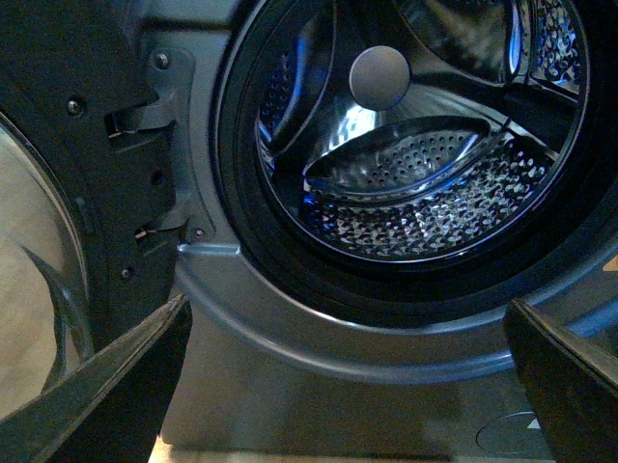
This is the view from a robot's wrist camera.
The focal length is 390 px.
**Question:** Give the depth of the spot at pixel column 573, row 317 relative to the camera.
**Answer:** 40.0 cm

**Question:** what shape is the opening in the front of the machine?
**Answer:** it's round.

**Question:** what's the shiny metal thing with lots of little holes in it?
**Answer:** a washing machine drum

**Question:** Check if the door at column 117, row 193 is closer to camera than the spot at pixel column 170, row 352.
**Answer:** no

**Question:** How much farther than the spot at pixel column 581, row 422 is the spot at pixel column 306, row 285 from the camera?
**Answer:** 31.7 cm

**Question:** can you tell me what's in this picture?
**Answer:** it's a close view into the open front of a washing machine, with its empty metal drum inside and two dark gripper fingers at the lower edges.

